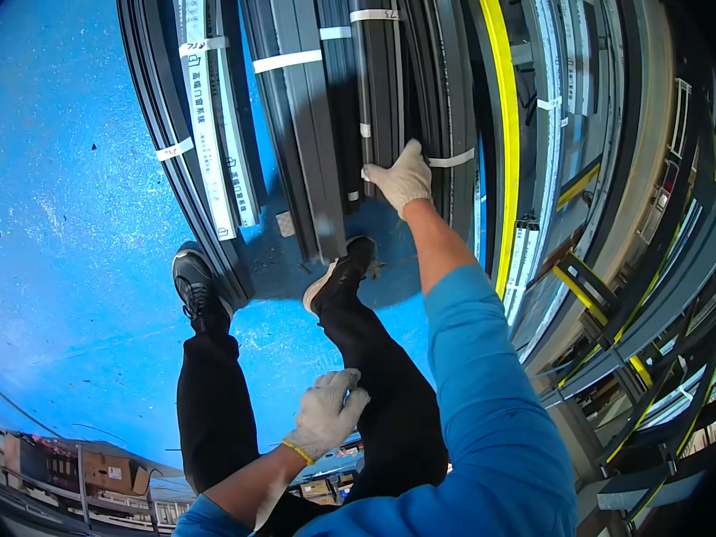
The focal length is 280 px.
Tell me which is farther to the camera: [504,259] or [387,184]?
[504,259]

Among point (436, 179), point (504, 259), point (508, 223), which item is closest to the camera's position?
point (436, 179)

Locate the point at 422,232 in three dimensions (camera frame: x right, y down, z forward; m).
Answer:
(0.095, -0.052, 0.394)

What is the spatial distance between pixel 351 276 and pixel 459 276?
0.36 m

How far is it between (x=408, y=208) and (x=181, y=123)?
39.0 centimetres

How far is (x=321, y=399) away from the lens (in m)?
0.35

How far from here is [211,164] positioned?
1.165ft

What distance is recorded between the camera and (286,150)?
1.391ft

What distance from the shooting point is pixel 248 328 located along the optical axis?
73.4 cm

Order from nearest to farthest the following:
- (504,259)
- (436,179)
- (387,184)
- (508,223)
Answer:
(387,184) < (436,179) < (508,223) < (504,259)

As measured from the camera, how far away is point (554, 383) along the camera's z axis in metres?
0.71

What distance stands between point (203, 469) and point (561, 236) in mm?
1635

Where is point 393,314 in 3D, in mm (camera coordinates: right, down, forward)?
(134, 172, 1019)

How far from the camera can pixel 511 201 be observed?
0.56 meters

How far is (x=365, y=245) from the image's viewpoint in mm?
664

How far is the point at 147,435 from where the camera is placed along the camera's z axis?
0.91 meters

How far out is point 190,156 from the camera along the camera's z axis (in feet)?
1.17

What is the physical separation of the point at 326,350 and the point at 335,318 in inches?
17.05

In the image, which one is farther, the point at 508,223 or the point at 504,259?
the point at 504,259

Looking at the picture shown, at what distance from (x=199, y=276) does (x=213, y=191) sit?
0.21 metres

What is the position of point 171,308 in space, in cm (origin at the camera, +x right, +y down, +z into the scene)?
(-47.0, 10.6, 57.4)

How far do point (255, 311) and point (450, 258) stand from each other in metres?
0.54
